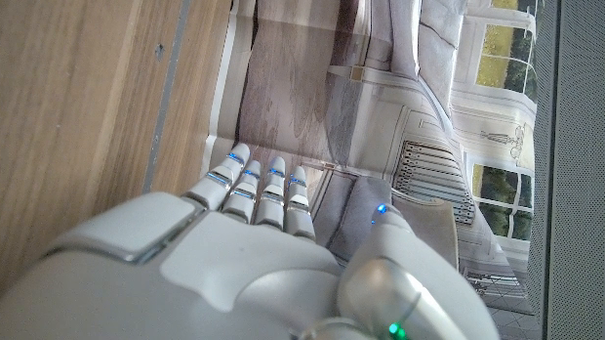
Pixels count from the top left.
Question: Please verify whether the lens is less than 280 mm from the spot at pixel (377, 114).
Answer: no

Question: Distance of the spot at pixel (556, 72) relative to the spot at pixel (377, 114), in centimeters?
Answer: ~133.7 cm

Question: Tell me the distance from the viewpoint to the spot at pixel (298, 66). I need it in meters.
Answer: Estimated at 0.455 m.

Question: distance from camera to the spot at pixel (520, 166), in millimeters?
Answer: Approximately 590 mm.

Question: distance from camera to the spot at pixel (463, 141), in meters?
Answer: Around 0.589 m.

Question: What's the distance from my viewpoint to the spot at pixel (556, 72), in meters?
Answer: Close to 1.100 m.

